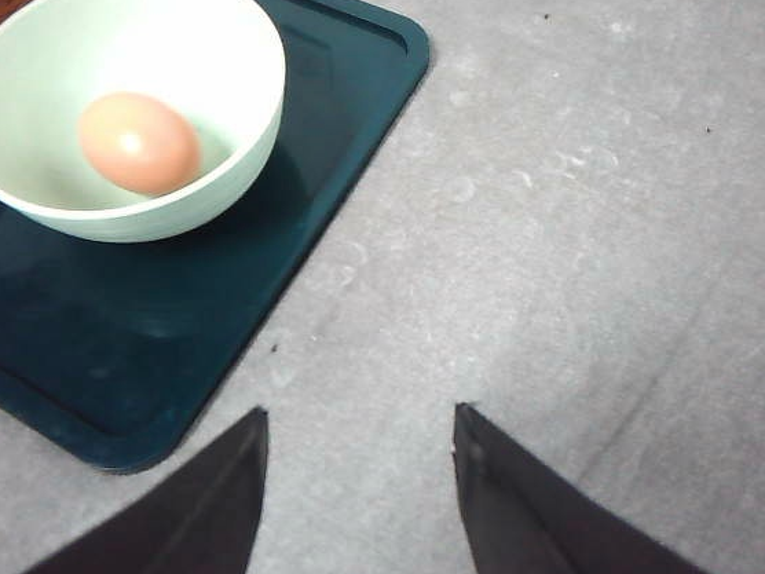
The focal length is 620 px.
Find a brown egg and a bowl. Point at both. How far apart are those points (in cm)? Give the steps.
Brown egg: at (136, 141), depth ~ 25.9 cm
Bowl: at (176, 36), depth ~ 29.6 cm
Gap across the image ~ 5.8 cm
Depth gap = 29.6 - 25.9 = 3.7 cm
Total distance = sqrt(gap across the image**2 + depth gap**2) = sqrt(5.8**2 + 3.7**2) = 6.9 cm
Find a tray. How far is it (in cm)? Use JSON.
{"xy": [103, 343], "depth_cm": 26.4}
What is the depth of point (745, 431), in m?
0.24
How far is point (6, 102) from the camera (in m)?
0.26
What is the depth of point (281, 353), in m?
0.26
